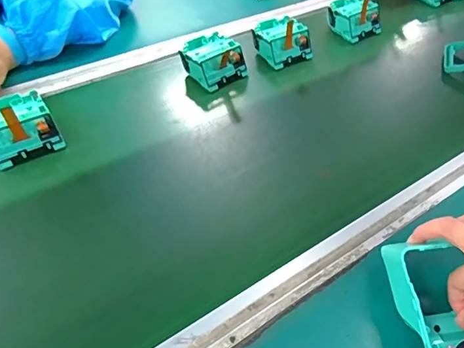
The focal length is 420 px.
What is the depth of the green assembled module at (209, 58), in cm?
60.2
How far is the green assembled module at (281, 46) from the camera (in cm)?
65.0
